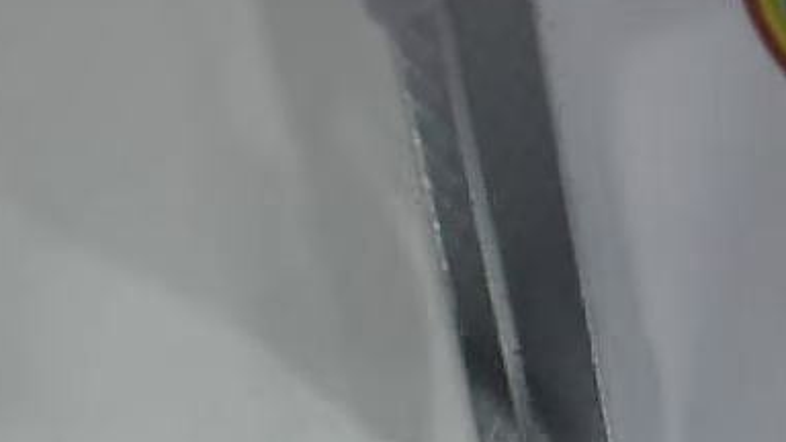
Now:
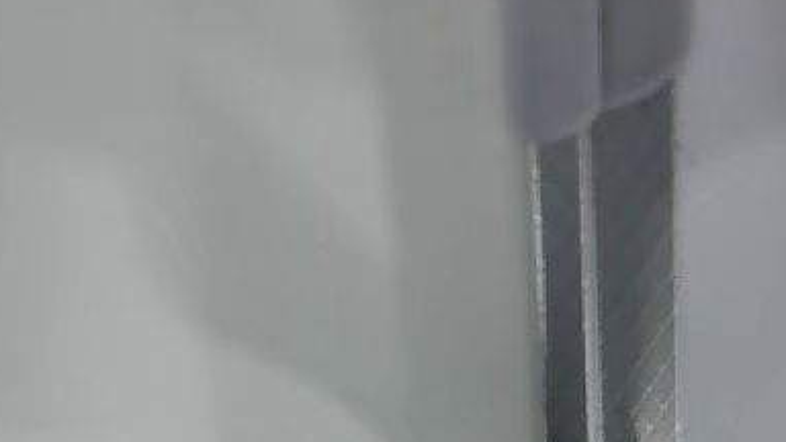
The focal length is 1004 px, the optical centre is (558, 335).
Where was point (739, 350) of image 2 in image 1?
[635, 209]
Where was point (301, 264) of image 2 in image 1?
[208, 178]
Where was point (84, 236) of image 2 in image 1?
[2, 175]
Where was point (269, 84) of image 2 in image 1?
[148, 7]
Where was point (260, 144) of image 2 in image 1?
[150, 66]
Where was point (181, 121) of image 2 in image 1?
[72, 54]
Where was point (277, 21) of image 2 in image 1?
out of view
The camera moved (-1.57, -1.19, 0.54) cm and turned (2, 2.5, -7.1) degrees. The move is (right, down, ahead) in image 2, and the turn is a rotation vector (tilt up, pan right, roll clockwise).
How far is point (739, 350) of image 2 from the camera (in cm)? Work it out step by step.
Same point in image 1: (635, 209)
Lens distortion: small
Corrected for the turn = (635, 209) rotated by (-2, -2.5, 7.1) degrees = (604, 252)
Parallax in x = 604 - 739 = -135 px
Pixels from centre = 604 - 558 = 46 px
Depth = (focal length × move right - pixels from centre × move ahead) / parallax = (1004 × (-1.57) - 46 × 0.54) / (-135) = (-1576.28 - 24.84) / (-135) = -1601.12 / (-135) = 11.9 cm
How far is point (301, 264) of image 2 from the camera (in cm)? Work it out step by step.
Same point in image 1: (208, 178)
Lens distortion: small
Corrected for the turn = (208, 178) rotated by (-2, -2.5, 7.1) degrees = (181, 166)
Parallax in x = 181 - 301 = -120 px
Pixels from centre = 181 - 558 = -377 px
Depth = (focal length × move right - pixels from centre × move ahead) / parallax = (1004 × (-1.57) - (-377) × 0.54) / (-120) = (-1576.28 - (-203.58)) / (-120) = -1372.7 / (-120) = 11.4 cm
